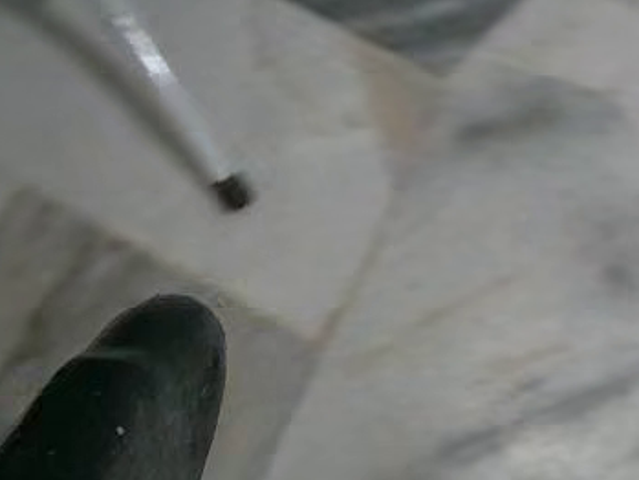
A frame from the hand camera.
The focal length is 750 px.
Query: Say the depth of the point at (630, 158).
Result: 0.755m
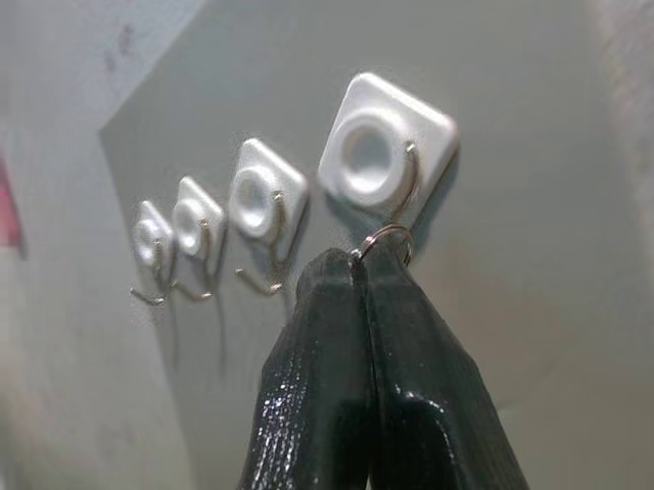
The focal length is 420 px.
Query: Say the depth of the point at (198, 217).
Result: 0.214m
